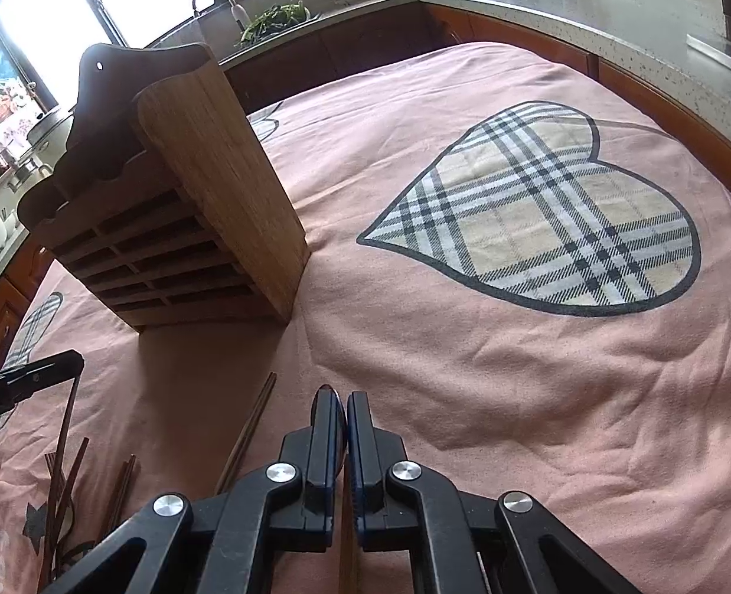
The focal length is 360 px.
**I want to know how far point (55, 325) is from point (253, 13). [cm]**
162.7

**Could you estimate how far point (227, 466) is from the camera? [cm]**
14.6

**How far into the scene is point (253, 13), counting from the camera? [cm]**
122.6

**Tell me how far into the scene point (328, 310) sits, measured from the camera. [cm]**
19.1

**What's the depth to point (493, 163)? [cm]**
22.1

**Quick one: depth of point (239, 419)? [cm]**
16.2

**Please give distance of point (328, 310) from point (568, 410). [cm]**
12.6

